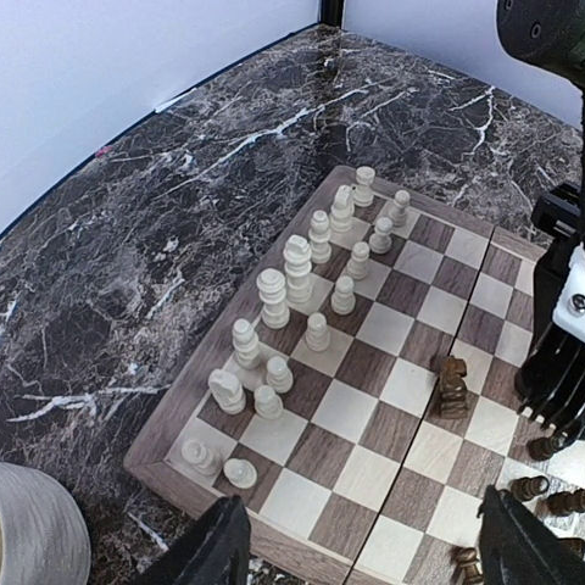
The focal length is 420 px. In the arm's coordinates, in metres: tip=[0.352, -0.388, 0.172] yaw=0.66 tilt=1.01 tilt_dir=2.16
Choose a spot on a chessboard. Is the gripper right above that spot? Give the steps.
Chessboard: pixel (367, 494)
Spot straight below the gripper: (337, 529)
Gap right in the picture ~ 0.017 m
Gap up in the picture ~ 0.020 m
Picture right, in the arm's axes = (cos(yaw), sin(yaw)) = (cos(0.66), sin(0.66)) = (0.790, 0.613)
Picture up, in the arm's axes = (-sin(yaw), cos(yaw)) = (-0.613, 0.790)
Move = gap right * picture right + gap up * picture up = 0.017 * (0.790, 0.613) + 0.020 * (-0.613, 0.790) = (0.001, 0.026) m
Target = tip + move = (0.352, -0.388) + (0.001, 0.026) = (0.353, -0.362) m
Length of the move = sqrt(0.001**2 + 0.026**2) = 0.026 m
Lined up (within 0.02 m)? 0.026 >= 0.02, so no
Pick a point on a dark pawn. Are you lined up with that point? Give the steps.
Dark pawn: pixel (564, 502)
Spot straight below the gripper: (337, 529)
Gap right in the picture ~ 0.131 m
Gap up in the picture ~ 0.003 m
Picture right, in the arm's axes = (cos(yaw), sin(yaw)) = (cos(0.66), sin(0.66)) = (0.790, 0.613)
Picture up, in the arm's axes = (-sin(yaw), cos(yaw)) = (-0.613, 0.790)
Move = gap right * picture right + gap up * picture up = 0.131 * (0.790, 0.613) + 0.003 * (-0.613, 0.790) = (0.102, 0.083) m
Target = tip + move = (0.352, -0.388) + (0.102, 0.083) = (0.454, -0.305) m
Length of the move = sqrt(0.102**2 + 0.083**2) = 0.132 m
Lined up (within 0.02 m)? 0.132 >= 0.02, so no
